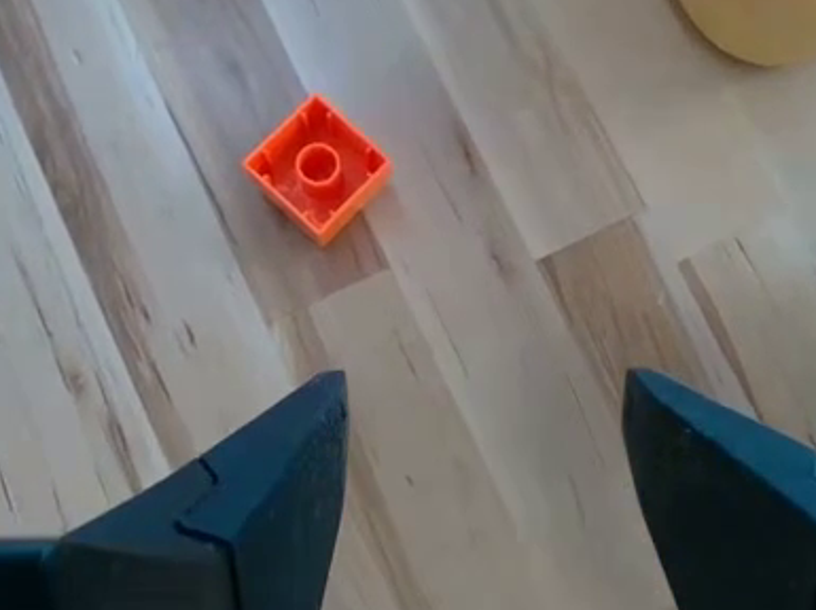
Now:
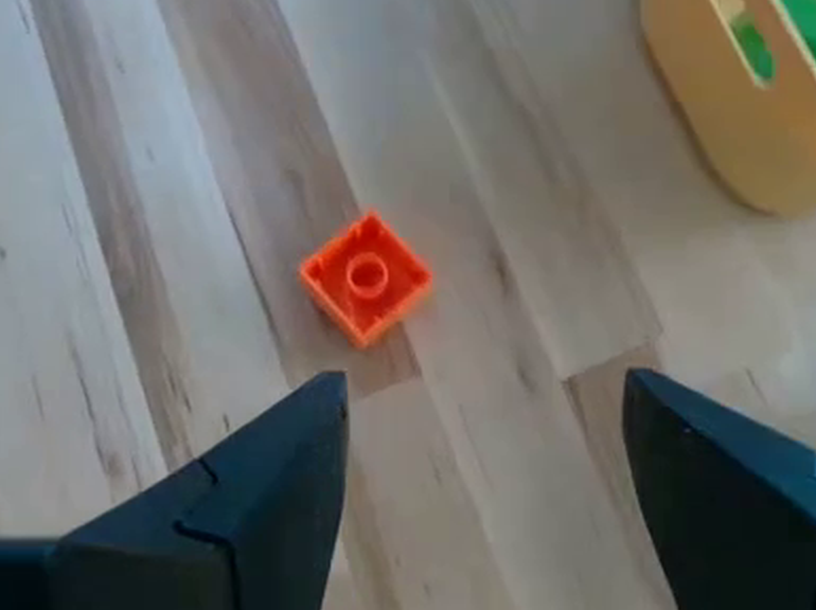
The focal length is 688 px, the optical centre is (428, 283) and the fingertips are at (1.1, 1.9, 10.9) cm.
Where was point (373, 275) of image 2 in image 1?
[325, 165]
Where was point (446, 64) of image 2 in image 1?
out of view
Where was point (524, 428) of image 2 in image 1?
[500, 315]
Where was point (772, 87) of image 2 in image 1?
out of view
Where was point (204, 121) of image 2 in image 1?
[131, 15]
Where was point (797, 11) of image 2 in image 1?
out of view
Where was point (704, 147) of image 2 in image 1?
out of view
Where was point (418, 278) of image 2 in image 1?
[373, 164]
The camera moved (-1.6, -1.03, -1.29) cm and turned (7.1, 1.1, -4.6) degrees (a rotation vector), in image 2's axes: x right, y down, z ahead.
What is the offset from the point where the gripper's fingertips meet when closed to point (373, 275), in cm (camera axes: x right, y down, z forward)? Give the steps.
In image 1: (325, 165)
Lens distortion: small
Without the rotation = (325, 165) rotated by (-7.1, -1.1, 4.6) degrees = (319, 243)
Disparity in x = 319 - 373 = -54 px
Pixels from centre = 319 - 428 = -109 px
Depth = (focal length · move right - pixels from centre · move ahead) / disparity = (688 · (-1.6) - (-109) · (-1.29)) / (-54) = (-1100.8 - 140.61) / (-54) = -1241.41 / (-54) = 23.0 cm
Right of the camera = (x - centre x) · depth / focal length = (373 - 428) · 23.0 / 688 = -1.8 cm
Down from the camera = (y - centre y) · depth / focal length = (275 - 283) · 23.0 / 688 = -0.3 cm
Offset = (right, down, depth) - fingertips = (-1.8, -0.3, 23.0) - (1.1, 1.9, 10.9) = (-2.9, -2.2, 12.1) cm
Between the fingers? no
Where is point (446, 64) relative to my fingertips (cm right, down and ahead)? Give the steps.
In image 1: out of view, so can't triangulate
Estimated depth ≈ 27.3 cm
Right of the camera = (x - centre x) · depth / focal length = (446 - 428) · 27.3 / 688 = 0.7 cm
Down from the camera = (y - centre y) · depth / focal length = (64 - 283) · 27.3 / 688 = -8.7 cm
Offset = (right, down, depth) - fingertips = (0.7, -8.7, 27.3) - (1.1, 1.9, 10.9) = (-0.4, -10.6, 16.4) cm
Between the fingers? no
